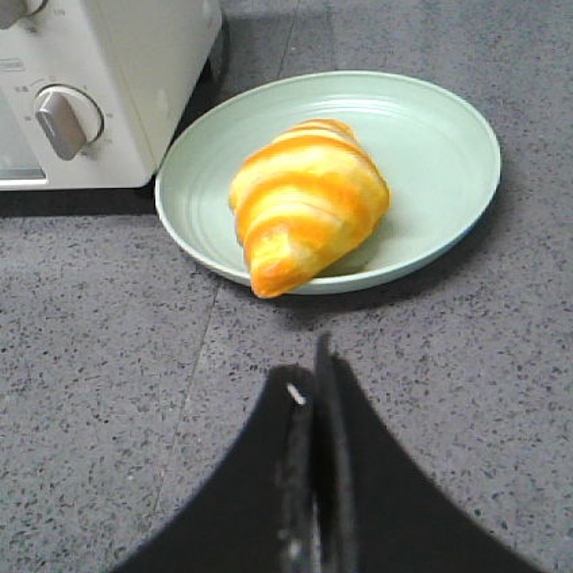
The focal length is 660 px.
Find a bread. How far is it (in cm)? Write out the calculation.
Position in the image: (310, 195)
Endpoints: (240, 242), (370, 158)
Size in pixels = √((370 − 240)² + (242 − 158)²) = 155 px
Real size ≈ 7.7 cm
Depth = focal length × real size / size in pixels = 660 × 7.7 / 155 = 32.8 cm
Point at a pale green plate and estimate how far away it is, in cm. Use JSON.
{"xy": [430, 143], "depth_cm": 41.0}
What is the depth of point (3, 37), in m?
0.328
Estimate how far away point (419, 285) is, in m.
0.339
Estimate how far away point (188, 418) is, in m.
0.300
